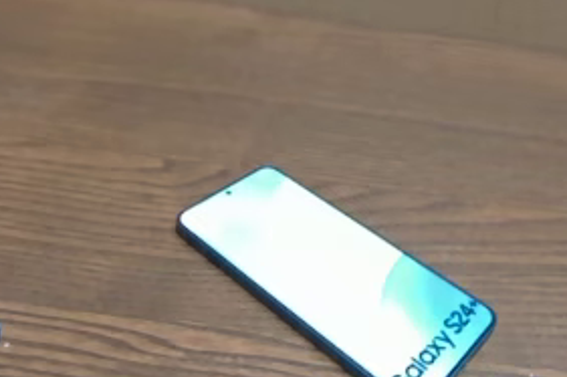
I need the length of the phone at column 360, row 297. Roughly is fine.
6 inches
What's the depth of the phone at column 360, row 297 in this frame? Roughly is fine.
12 inches
